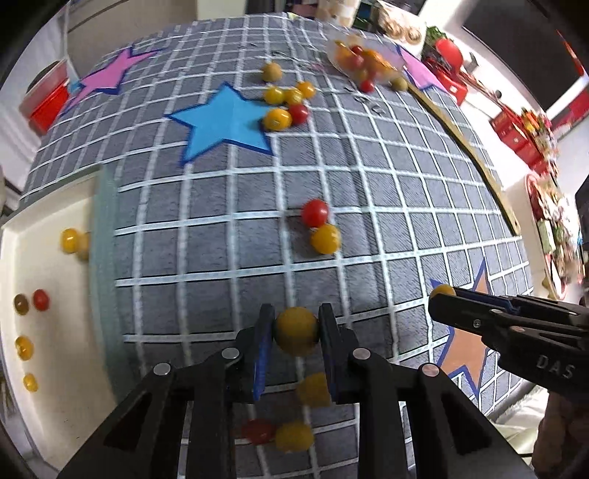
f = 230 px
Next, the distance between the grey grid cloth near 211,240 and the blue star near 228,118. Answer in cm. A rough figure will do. Around 13 cm, point to point.
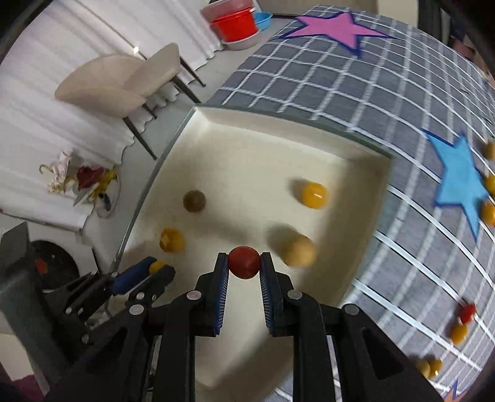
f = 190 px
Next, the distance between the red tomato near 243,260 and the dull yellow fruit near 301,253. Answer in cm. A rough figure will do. Around 4 cm, point to point.
